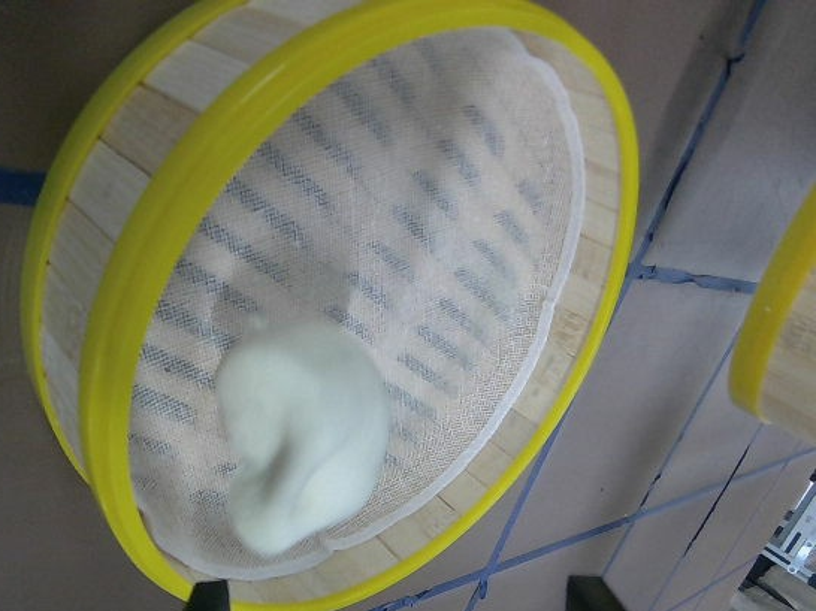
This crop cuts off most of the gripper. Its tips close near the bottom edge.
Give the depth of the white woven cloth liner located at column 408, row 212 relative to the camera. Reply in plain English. 9.6 in.
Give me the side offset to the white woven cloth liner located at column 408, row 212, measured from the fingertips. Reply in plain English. 0.4 in right.
